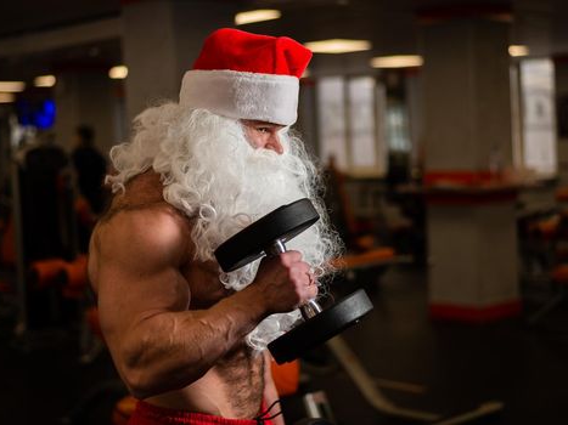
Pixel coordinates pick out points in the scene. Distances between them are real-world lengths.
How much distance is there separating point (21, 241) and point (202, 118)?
527 centimetres

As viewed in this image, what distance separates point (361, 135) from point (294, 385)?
38.8ft

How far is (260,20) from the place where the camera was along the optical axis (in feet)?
24.6

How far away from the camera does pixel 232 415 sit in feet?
5.75

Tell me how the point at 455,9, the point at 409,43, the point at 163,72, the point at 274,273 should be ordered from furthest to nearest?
the point at 409,43 > the point at 455,9 > the point at 163,72 > the point at 274,273

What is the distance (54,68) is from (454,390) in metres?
7.70

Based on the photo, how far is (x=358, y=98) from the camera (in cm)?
1493

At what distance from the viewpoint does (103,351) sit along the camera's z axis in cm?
646

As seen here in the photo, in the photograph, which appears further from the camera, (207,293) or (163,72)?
(163,72)

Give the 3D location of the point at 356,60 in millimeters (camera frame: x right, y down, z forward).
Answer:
(966, -2021, 11833)

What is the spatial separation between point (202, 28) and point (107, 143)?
18.0 ft

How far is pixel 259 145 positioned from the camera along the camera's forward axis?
5.82 ft

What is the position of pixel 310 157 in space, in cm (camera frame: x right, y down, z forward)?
(6, -13, 202)

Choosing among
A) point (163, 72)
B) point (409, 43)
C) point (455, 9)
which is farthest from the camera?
point (409, 43)

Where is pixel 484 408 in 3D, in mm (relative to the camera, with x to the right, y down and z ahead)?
(985, 964, 4374)

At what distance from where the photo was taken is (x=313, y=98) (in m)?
15.0

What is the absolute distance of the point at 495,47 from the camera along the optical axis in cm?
693

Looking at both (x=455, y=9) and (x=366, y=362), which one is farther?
(x=455, y=9)

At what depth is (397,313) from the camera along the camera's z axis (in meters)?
7.39

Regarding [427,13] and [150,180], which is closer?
[150,180]

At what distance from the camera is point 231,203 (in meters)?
1.63

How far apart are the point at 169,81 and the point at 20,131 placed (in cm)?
1029

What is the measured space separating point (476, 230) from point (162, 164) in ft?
18.0
